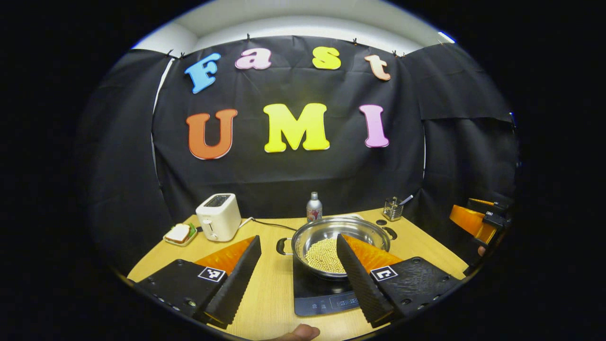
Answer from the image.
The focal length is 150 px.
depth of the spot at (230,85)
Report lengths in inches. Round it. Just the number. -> 26
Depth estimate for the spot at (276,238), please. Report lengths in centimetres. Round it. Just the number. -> 52
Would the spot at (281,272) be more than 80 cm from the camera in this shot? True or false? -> false
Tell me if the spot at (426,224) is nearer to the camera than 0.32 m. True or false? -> false
